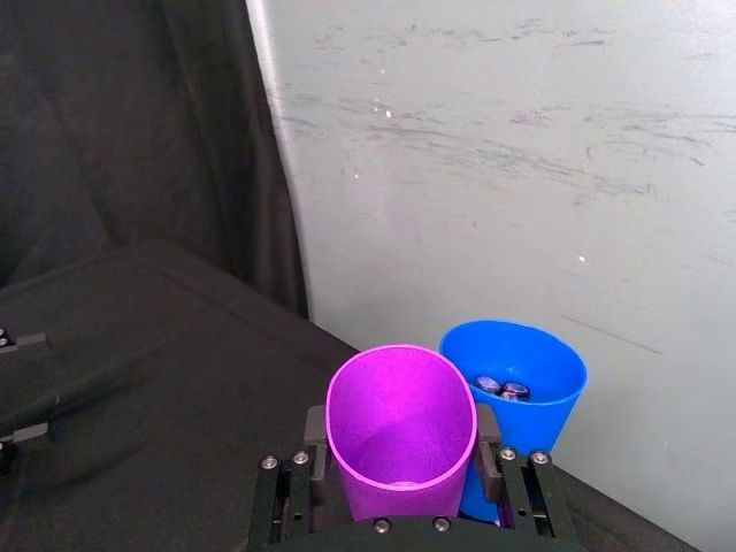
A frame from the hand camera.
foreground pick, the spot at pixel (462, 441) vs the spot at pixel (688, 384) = the spot at pixel (462, 441)
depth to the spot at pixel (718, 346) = 48.1 centimeters
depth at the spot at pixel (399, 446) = 18.7 centimeters
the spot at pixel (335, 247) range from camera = 94.3 centimeters
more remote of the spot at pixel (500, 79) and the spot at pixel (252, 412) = the spot at pixel (500, 79)
